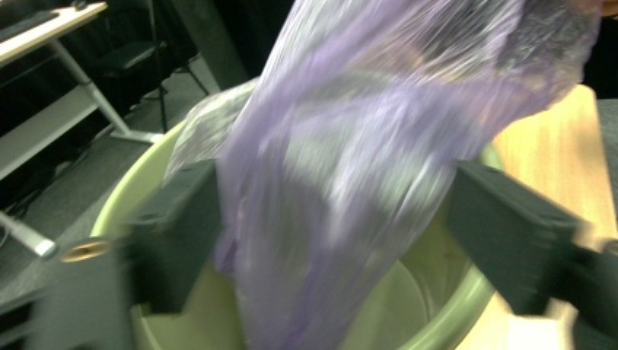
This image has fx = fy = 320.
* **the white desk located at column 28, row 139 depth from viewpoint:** 159.8 centimetres
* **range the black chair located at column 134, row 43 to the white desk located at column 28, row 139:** 79.4 centimetres
